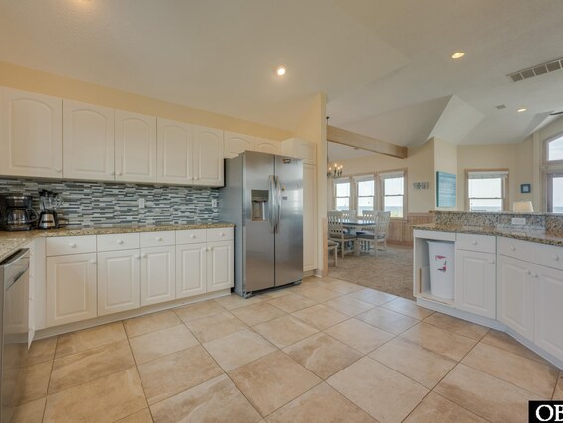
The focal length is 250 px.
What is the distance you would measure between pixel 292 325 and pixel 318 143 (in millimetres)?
2742

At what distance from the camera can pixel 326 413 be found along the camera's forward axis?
1403mm

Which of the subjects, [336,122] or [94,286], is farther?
[336,122]

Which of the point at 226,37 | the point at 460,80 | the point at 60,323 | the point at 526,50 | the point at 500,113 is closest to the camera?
the point at 60,323

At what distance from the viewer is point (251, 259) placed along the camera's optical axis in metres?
3.16

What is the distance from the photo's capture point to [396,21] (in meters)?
2.77

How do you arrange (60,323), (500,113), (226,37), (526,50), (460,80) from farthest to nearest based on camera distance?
(500,113)
(460,80)
(526,50)
(226,37)
(60,323)

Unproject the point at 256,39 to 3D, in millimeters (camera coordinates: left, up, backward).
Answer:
(271, 1921, -2840)

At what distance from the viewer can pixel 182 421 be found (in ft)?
4.49

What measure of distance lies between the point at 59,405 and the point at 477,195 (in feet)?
29.9

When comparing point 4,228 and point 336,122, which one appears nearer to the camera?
point 4,228

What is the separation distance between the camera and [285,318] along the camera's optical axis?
2.59m

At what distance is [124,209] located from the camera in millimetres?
3030

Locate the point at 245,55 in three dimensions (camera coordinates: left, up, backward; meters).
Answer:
(0.42, 1.84, -3.02)

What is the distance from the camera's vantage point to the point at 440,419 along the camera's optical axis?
135 centimetres

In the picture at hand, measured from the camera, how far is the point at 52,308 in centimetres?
222

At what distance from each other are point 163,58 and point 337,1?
1.95 meters

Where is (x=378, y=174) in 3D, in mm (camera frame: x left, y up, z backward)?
(-3045, 1143, -7880)

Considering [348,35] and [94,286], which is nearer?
[94,286]

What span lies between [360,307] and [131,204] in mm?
2944

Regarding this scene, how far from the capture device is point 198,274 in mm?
2966

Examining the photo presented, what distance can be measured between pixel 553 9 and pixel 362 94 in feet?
7.70

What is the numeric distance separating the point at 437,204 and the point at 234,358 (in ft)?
21.4
